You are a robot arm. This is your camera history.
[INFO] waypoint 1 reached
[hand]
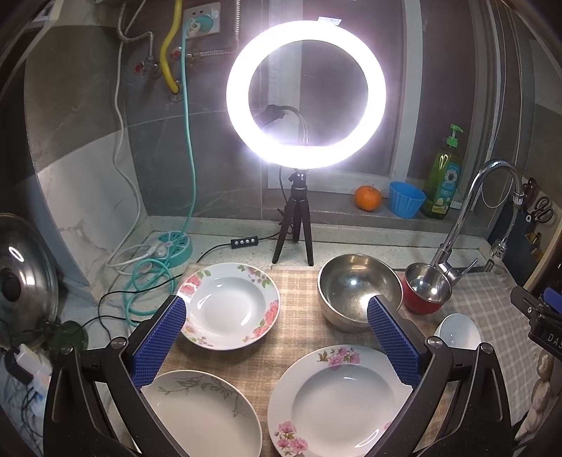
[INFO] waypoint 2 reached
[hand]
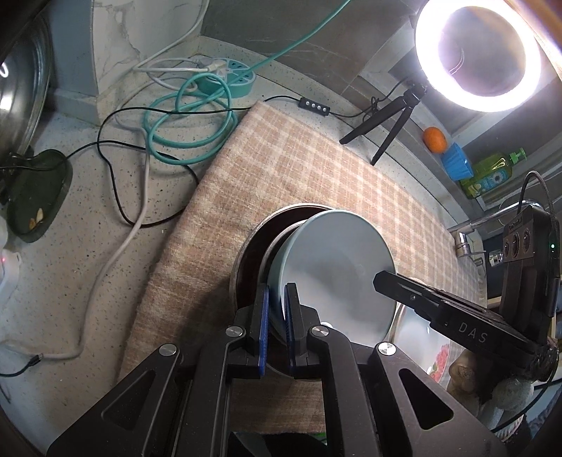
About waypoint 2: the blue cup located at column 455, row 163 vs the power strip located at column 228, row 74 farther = the blue cup
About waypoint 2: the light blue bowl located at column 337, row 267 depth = 168mm
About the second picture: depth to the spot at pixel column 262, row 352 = 72mm
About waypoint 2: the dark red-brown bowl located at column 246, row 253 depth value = 144mm
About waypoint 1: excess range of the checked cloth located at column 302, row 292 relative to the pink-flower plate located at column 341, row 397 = 168mm
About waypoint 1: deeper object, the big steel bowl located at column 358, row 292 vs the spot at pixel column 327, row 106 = the spot at pixel column 327, row 106
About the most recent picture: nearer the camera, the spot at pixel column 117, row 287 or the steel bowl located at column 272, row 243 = the steel bowl located at column 272, row 243
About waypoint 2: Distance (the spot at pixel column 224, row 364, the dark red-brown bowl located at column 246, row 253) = 88mm
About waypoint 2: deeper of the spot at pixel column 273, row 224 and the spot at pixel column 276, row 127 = the spot at pixel column 276, row 127
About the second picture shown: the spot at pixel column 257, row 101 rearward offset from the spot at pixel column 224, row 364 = 231mm
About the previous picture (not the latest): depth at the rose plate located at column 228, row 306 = 358mm
